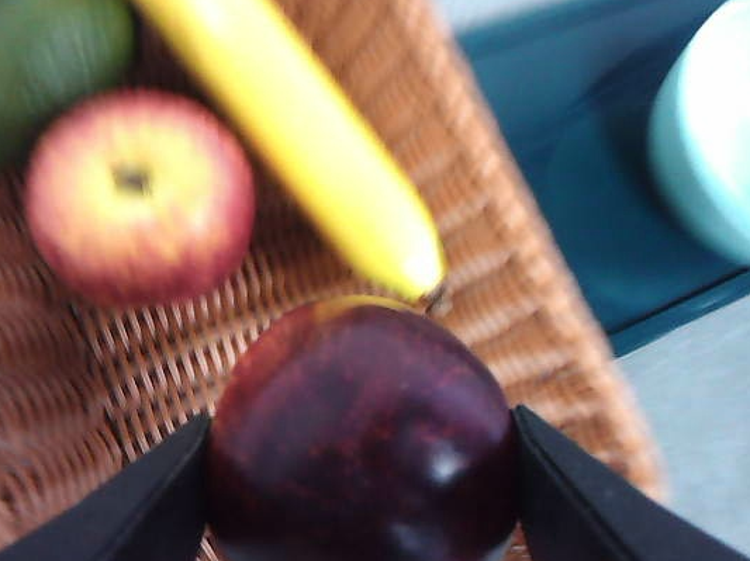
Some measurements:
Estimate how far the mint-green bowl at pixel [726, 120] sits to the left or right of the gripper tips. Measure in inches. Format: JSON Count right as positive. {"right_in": 6.8}
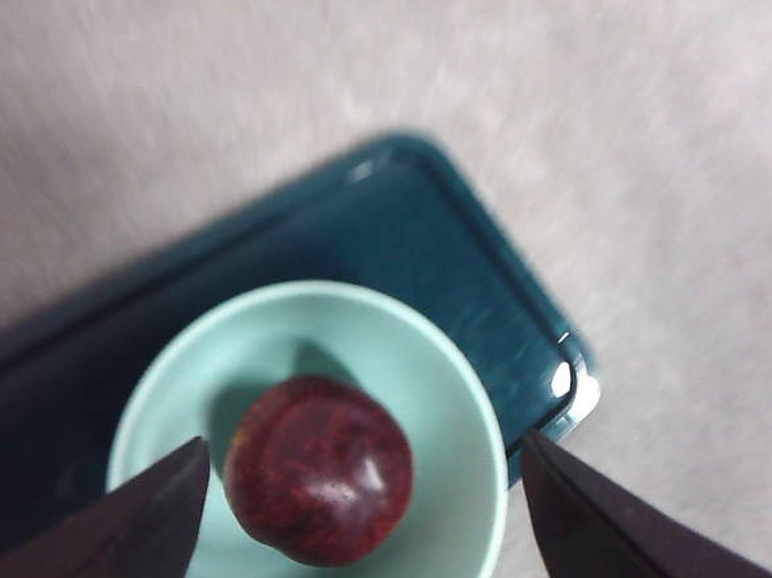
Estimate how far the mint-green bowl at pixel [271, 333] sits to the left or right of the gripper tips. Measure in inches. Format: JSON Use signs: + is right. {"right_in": -1.5}
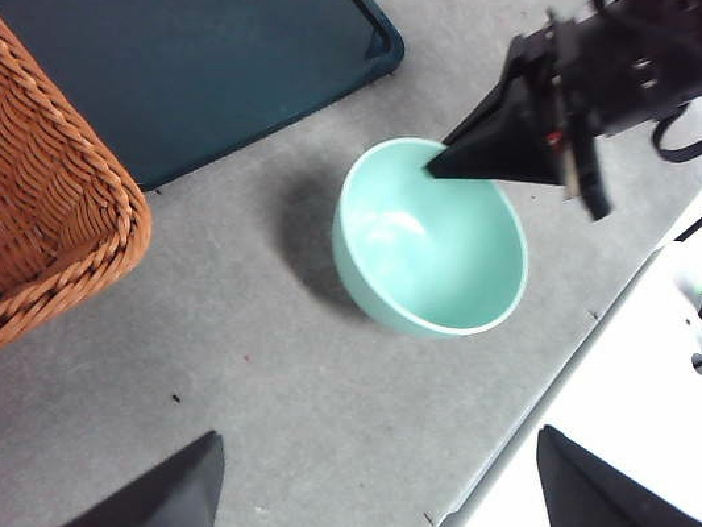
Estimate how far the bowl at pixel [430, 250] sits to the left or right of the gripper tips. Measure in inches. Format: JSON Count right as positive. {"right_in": 1.2}
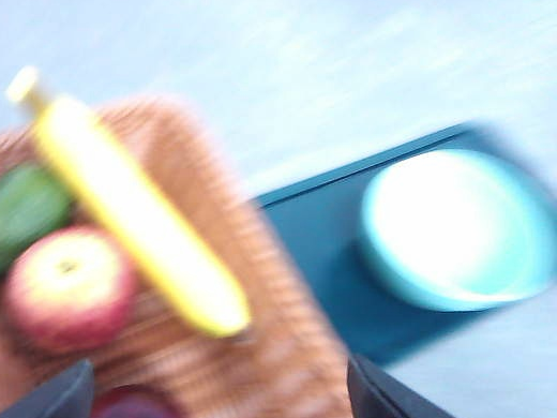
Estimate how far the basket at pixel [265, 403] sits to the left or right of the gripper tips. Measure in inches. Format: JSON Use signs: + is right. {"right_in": 1.0}
